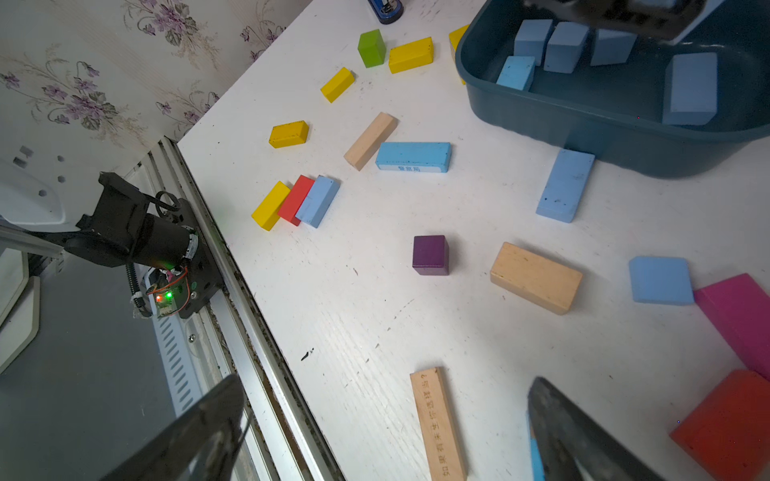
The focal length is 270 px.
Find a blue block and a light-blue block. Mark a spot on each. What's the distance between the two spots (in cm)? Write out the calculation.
Blue block: pixel (568, 179), depth ~ 24.2 cm
Light-blue block: pixel (661, 284), depth ~ 19.5 cm
Gap in the image plane ~ 8.9 cm
Depth gap = 24.2 - 19.5 = 4.7 cm
Straight-line distance = sqrt(gap in the image plane**2 + depth gap**2) = sqrt(8.9**2 + 4.7**2) = 10.1 cm
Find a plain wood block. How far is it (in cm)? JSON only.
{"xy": [527, 274], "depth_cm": 21.3}
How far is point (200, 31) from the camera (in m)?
0.512
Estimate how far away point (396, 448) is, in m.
0.230
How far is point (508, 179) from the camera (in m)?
0.276
